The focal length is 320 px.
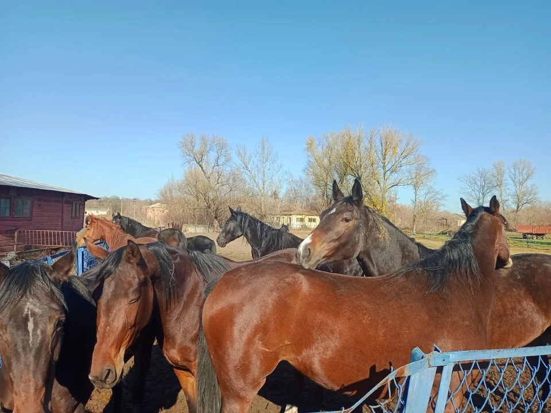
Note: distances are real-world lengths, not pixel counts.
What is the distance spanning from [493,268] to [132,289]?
2.82 meters

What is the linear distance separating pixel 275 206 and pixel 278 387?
33.2m

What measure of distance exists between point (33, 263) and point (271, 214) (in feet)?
113

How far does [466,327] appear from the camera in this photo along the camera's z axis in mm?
2164

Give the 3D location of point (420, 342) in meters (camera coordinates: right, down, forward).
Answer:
(0.95, 0.89, 2.07)

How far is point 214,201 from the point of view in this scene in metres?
36.9

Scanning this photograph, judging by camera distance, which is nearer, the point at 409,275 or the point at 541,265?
the point at 409,275

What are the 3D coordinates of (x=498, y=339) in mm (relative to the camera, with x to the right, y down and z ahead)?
(1945, 1159, 2773)

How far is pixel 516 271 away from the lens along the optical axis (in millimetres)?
3115

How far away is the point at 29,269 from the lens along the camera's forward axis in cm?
212

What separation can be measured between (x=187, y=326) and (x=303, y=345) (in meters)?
1.23

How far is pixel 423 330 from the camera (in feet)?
6.92

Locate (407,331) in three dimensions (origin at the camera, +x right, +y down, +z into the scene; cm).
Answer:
(87, 82, 208)

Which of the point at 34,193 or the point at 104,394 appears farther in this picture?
the point at 34,193

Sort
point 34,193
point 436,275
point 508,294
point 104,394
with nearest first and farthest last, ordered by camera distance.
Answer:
point 436,275 → point 508,294 → point 104,394 → point 34,193

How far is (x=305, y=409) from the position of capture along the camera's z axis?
3.70 metres

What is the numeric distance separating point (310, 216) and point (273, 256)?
1737 inches

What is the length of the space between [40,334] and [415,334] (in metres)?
2.36

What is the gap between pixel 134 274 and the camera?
2.41 metres

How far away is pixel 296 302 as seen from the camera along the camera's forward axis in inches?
83.4

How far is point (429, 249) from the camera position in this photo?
3900 mm

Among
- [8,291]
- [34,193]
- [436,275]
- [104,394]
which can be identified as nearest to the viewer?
[8,291]

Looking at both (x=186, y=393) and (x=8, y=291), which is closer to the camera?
(x=8, y=291)
